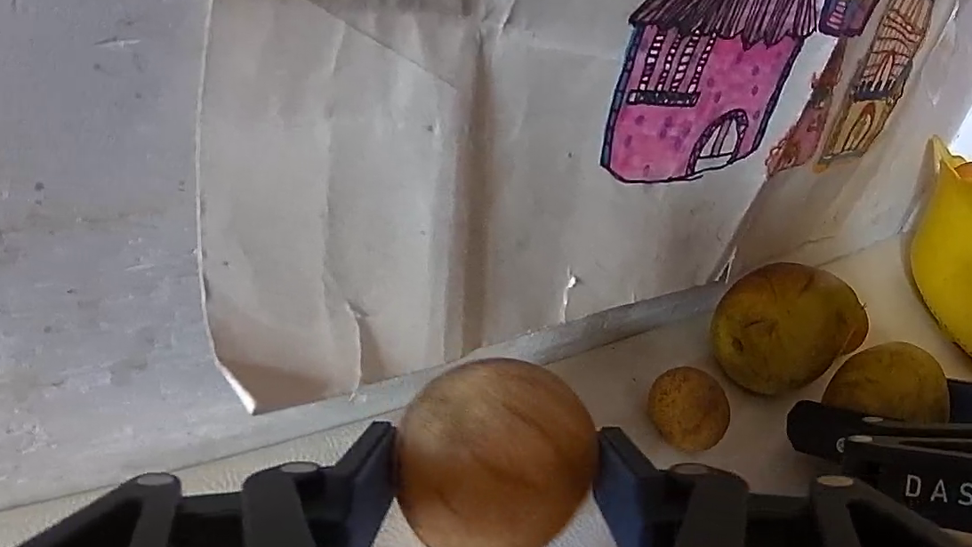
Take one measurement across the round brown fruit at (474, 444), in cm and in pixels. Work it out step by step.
Actual span ≈ 4.3 cm
Edges: (421, 391), (561, 531)
Apparent span = √((561 − 421)² + (531 − 391)²) = 198 px
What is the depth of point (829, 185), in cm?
28.1
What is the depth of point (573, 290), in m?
0.17
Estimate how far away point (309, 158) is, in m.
0.11
